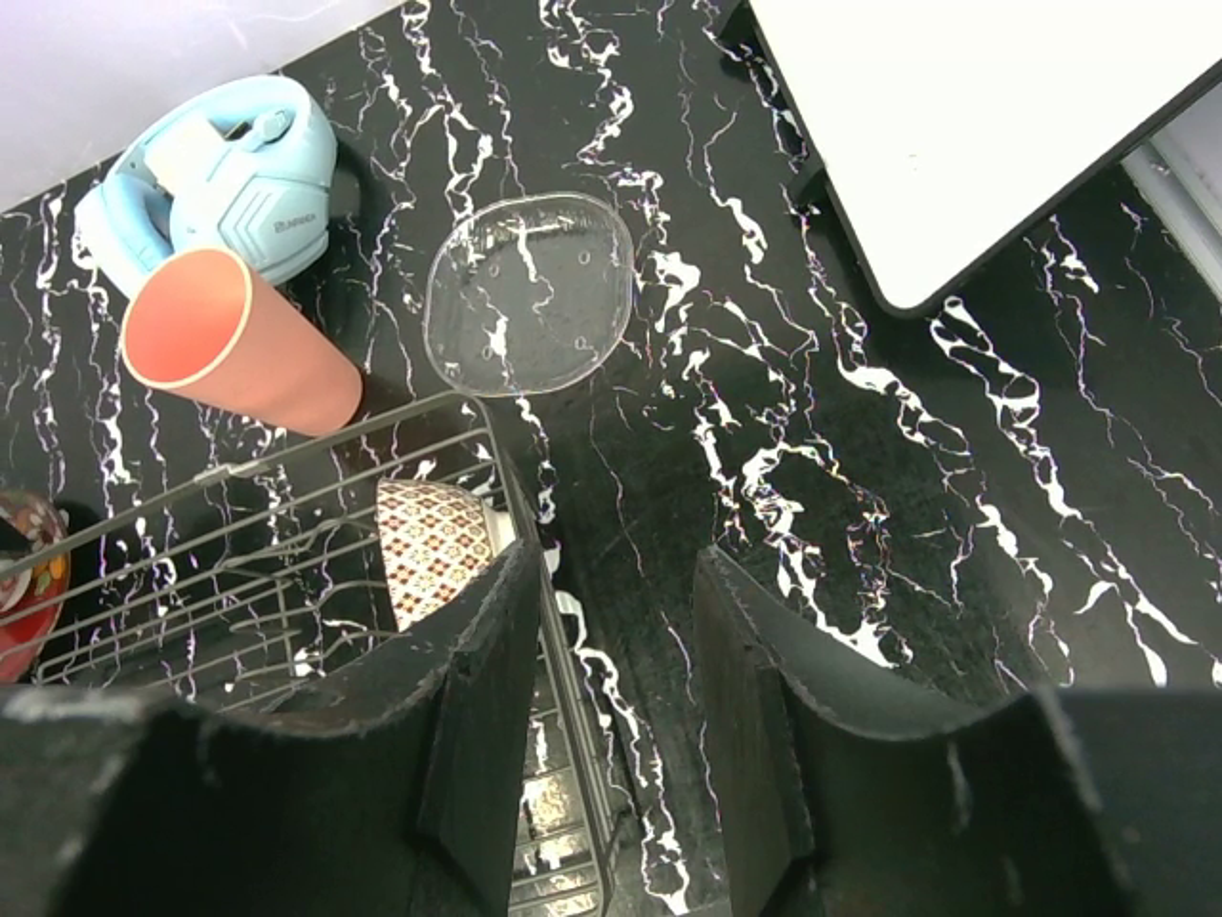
The span of the salmon-pink cup at x=210, y=335 from edge to edge is 8.0 centimeters.
The 3D distance between the dish rack at x=235, y=587 and the salmon-pink cup at x=210, y=335 comes to 17.0 centimeters.
